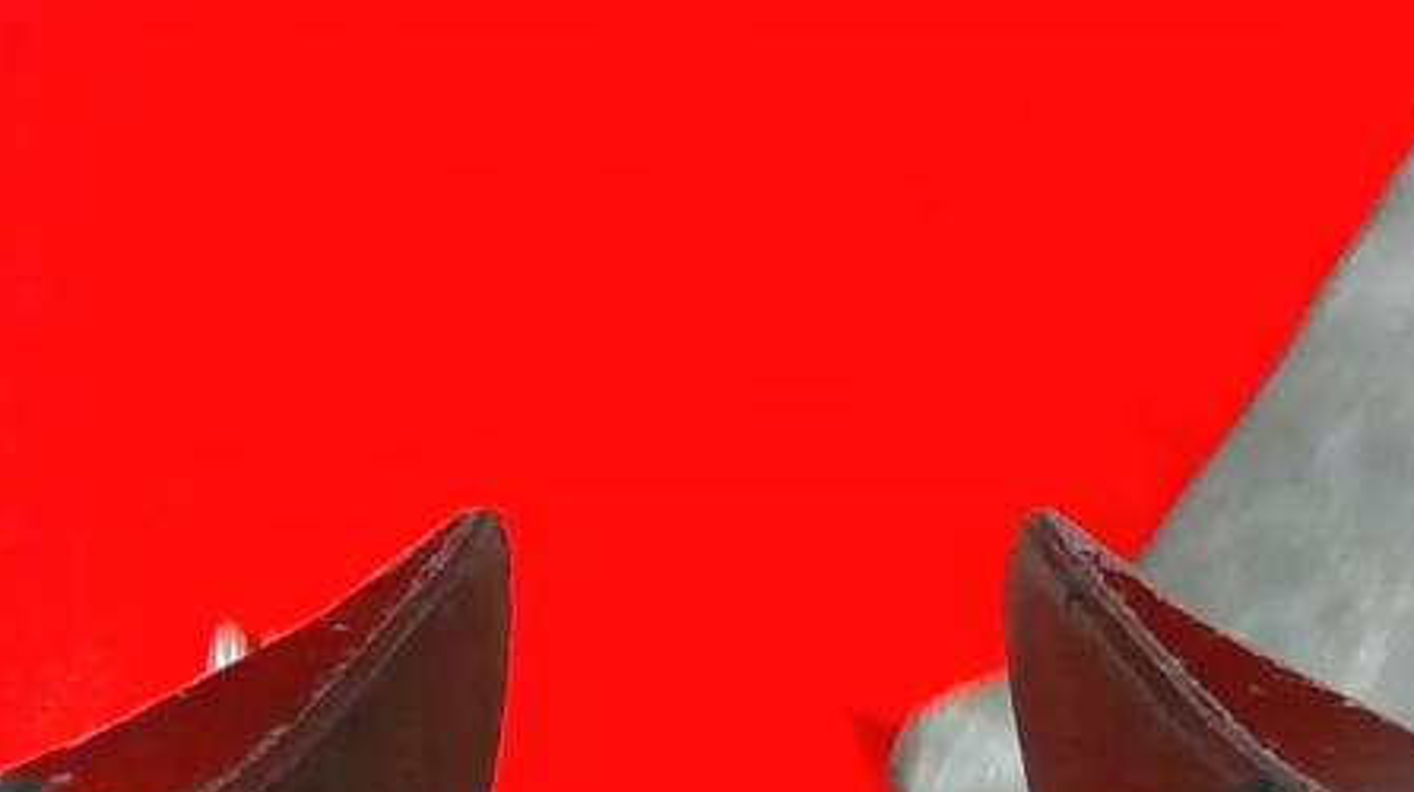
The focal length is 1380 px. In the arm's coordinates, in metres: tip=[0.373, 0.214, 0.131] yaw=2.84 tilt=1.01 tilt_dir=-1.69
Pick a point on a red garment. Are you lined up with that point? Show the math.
Red garment: at (277, 83)
Spot straight below the gripper: (935, 527)
Offset right in the image ≈ -0.142 m
Offset up in the image ≈ 0.097 m
Image right, in the arm's axes = (cos(yaw), sin(yaw)) = (cos(2.84), sin(2.84)) = (-0.955, 0.297)
Image up, in the arm's axes = (-sin(yaw), cos(yaw)) = (-0.297, -0.955)
Move = offset right × image right + offset up × image up = -0.142 × (-0.955, 0.297) + 0.097 × (-0.297, -0.955) = (0.107, -0.135) m
Goal = tip + move = (0.373, 0.214) + (0.107, -0.135) = (0.480, 0.079) m
Length of the move = √(0.107² + (-0.135)²) = 0.172 m
Lined up (within 0.02 m)? 0.172 ≥ 0.02, so no
